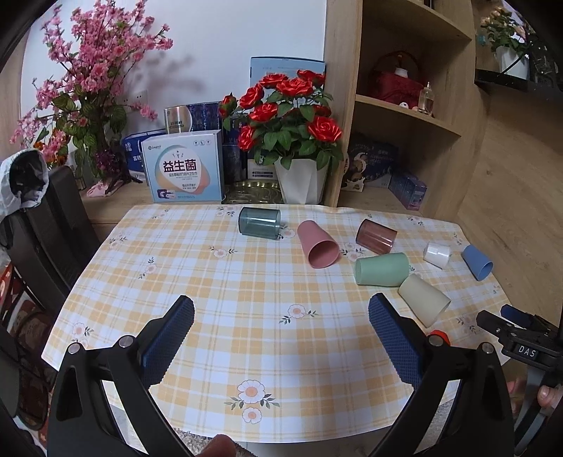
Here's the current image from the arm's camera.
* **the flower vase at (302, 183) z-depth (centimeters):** 60
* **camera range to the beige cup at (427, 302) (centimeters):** 32
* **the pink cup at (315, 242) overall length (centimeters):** 12
